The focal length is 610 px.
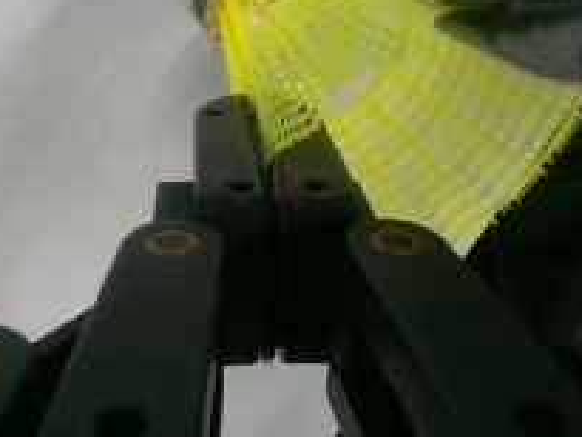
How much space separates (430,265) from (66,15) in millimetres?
125

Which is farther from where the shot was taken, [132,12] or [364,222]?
[132,12]

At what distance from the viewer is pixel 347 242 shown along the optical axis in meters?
0.080

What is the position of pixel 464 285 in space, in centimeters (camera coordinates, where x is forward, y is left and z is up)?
(7.3, -1.9, -0.8)

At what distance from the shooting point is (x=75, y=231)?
0.170 meters

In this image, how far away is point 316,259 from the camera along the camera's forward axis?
0.286 feet

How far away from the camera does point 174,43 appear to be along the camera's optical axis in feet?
0.548

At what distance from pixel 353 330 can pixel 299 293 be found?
0.010 meters

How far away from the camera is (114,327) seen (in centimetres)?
6.2

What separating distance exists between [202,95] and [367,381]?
0.113 m

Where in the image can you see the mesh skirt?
(384, 86)

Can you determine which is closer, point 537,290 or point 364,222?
point 364,222

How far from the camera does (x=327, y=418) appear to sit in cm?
21.7

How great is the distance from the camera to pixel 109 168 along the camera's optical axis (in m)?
0.169

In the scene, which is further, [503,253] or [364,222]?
[503,253]

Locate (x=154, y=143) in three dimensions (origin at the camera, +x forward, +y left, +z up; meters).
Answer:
(0.172, 0.039, 0.022)

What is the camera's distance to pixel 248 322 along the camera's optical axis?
0.090 m
